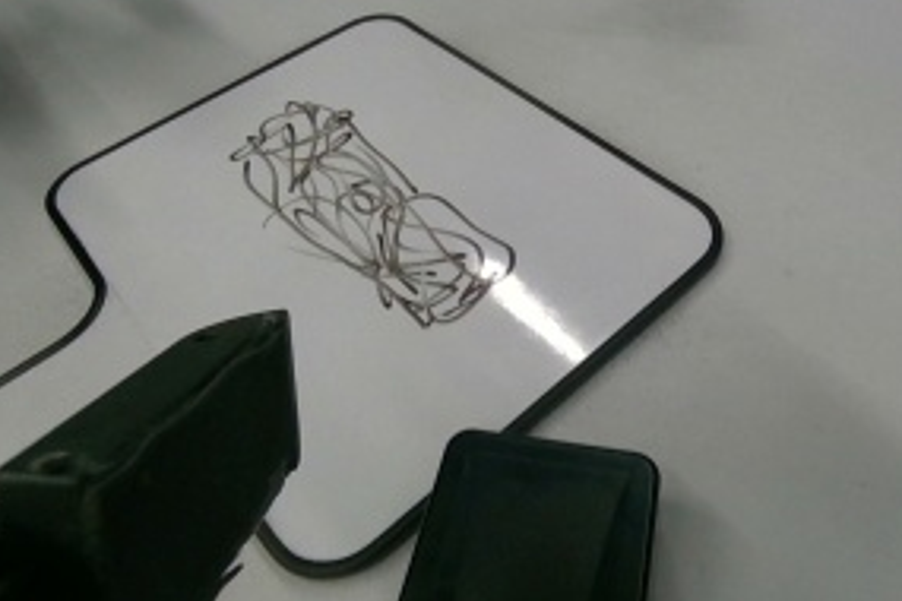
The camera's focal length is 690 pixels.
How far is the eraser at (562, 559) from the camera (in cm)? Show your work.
Actual size ≈ 4.7 cm
Opposite edges: (418, 544), (648, 569)
Apparent size = √((648 - 418)² + (569 - 544)²) = 231 px
Depth = focal length · actual size / apparent size = 690 · 4.7 / 231 = 14.0 cm
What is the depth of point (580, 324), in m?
0.200
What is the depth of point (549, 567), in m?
0.137
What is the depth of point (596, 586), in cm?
13.4
